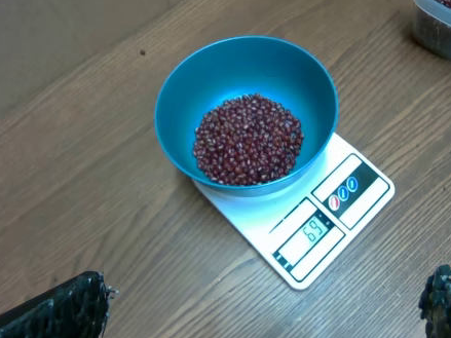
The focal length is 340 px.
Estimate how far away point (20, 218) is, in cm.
37.9
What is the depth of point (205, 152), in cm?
34.1
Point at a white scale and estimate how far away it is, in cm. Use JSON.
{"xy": [299, 223], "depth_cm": 33.6}
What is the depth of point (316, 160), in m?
0.36
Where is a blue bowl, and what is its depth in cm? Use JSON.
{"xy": [246, 65], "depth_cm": 35.9}
